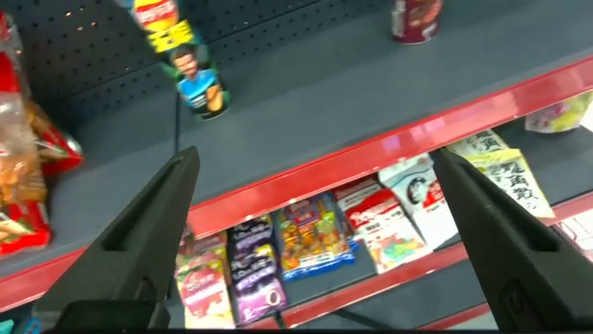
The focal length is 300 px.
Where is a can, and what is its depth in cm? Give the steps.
Position in the image: (417, 19)
Endpoints: (392, 22), (437, 22)
Apparent size = 437 - 392 = 45 px
True size ≈ 6.2 cm
Distance from the camera = focal length × true size / apparent size = 300 × 6.2 / 45 = 41.3 cm
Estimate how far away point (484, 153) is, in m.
0.751
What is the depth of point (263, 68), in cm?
51.5
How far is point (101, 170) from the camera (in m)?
0.449
